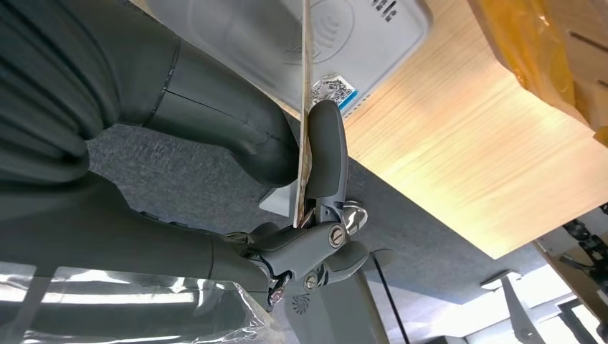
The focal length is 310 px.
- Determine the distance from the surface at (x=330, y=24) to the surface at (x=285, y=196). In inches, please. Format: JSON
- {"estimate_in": 50.3}
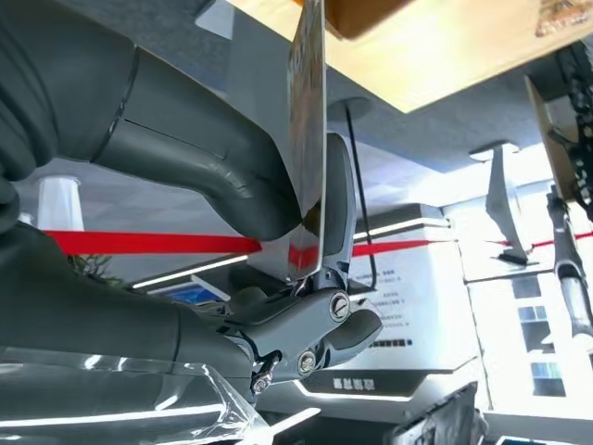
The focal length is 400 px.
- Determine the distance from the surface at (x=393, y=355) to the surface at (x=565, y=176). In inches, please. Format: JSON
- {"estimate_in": 159.8}
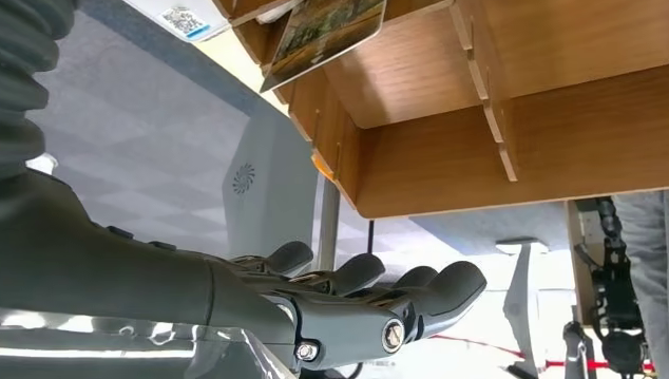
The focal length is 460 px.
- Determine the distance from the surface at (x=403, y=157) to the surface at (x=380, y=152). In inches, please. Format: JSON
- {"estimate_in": 0.7}
